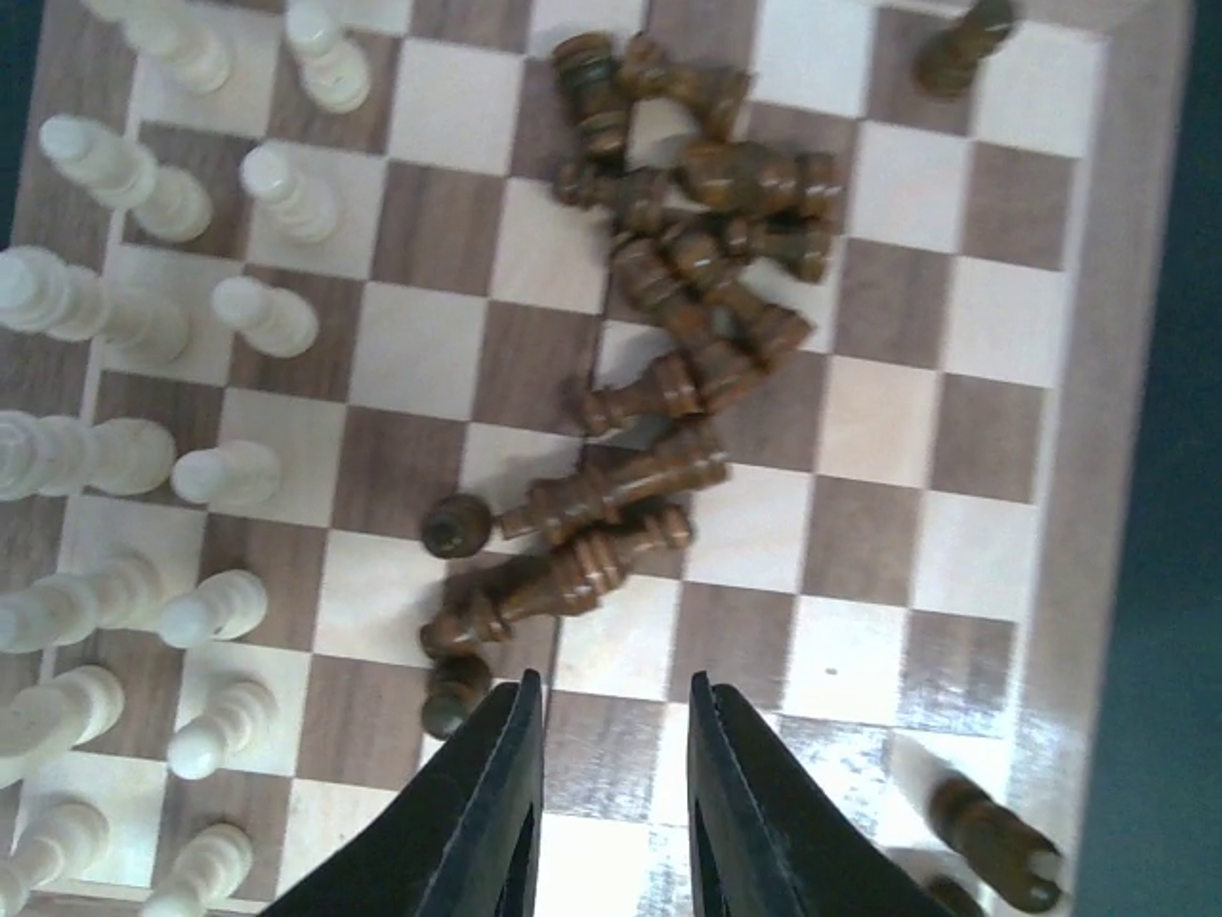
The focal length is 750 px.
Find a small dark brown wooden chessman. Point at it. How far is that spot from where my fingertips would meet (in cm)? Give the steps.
Where the fingertips would meet: at (619, 722), depth ≈ 9.6 cm
Small dark brown wooden chessman: at (711, 94), depth ≈ 17.3 cm
Forward = object depth - fingertip depth = 17.3 - 9.6 = 7.7 cm
Right of the fingertips ≈ 2.2 cm
Down from the fingertips ≈ -11.9 cm
Distance = sqrt(forward^2 + right^2 + down^2) = sqrt(7.7^2 + 2.2^2 + (-11.9)^2) = 14.3 cm
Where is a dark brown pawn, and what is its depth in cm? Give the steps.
Pixel: (749, 180)
Opposite edges: (680, 176), (838, 183)
Span in the image = sqrt((838 - 680)^2 + (183 - 176)^2) = 158 px
Real span ≈ 3.7 cm
Depth = focal length * real span / span in the image = 750 * 3.7 / 158 = 17.6 cm
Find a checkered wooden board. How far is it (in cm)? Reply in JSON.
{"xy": [854, 577], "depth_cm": 19.0}
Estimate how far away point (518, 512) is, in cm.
17.0
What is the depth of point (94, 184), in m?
0.148
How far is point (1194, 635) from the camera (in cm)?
22.2
